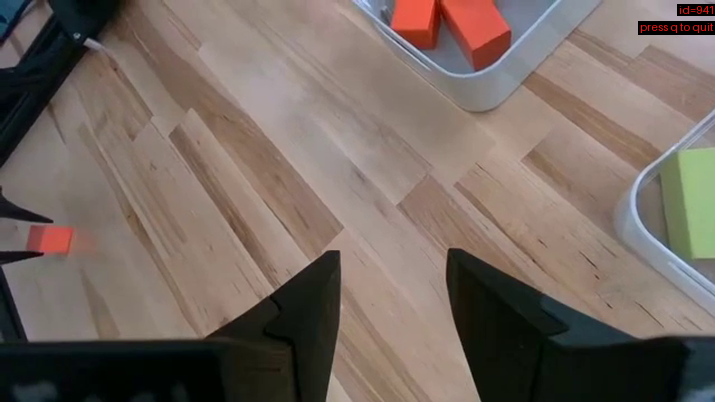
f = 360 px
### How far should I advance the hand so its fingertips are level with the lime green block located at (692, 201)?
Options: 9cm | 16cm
9cm

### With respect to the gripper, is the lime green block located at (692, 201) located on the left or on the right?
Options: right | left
right

